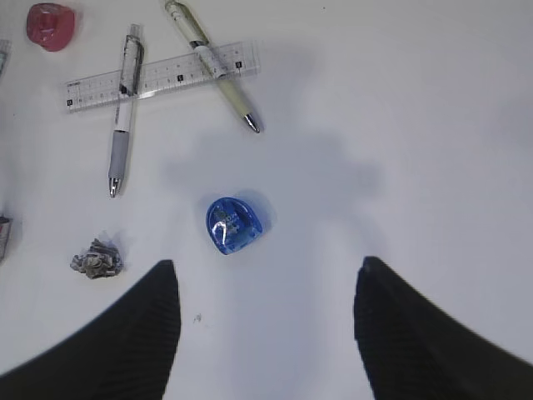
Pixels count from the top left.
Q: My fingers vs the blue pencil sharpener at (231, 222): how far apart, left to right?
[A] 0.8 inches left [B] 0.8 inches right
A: [A] 0.8 inches left
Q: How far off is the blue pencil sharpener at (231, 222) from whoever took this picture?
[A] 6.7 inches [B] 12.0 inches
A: [B] 12.0 inches
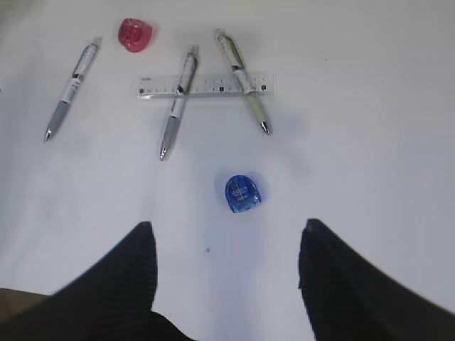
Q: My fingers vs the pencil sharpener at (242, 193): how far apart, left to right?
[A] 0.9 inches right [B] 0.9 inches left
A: [A] 0.9 inches right
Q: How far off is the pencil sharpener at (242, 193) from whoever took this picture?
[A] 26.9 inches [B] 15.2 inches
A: [B] 15.2 inches
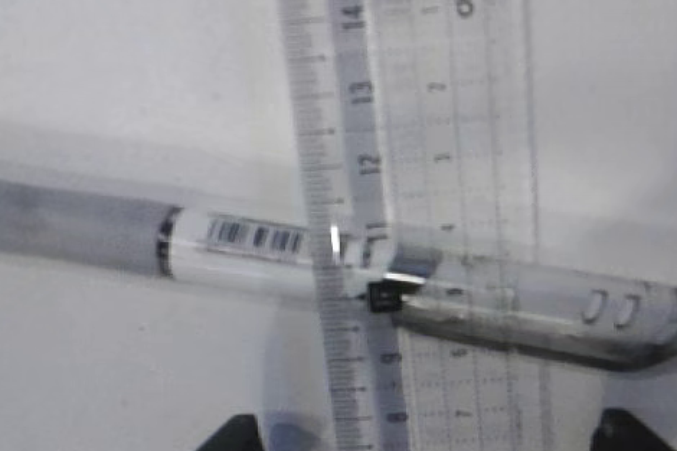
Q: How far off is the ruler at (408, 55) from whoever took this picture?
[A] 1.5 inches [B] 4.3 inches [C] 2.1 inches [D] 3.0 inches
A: [B] 4.3 inches
